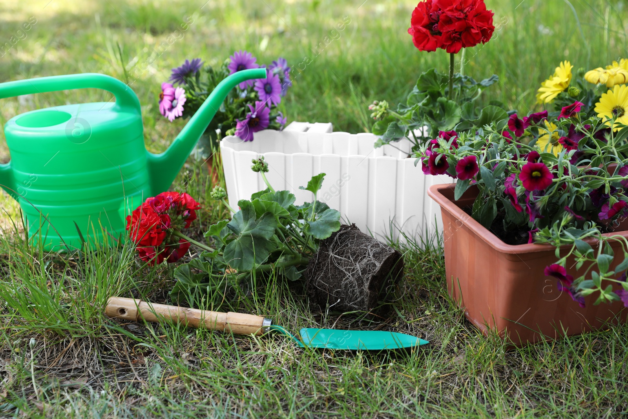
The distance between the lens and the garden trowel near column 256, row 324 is twenty-seven inches.
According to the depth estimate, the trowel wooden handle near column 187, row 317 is twenty-seven inches from the camera.
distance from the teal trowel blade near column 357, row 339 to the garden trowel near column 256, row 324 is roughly four inches
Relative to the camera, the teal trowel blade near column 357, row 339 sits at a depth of twenty-seven inches.
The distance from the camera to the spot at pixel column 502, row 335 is twenty-six inches.
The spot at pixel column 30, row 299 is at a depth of twenty-seven inches.
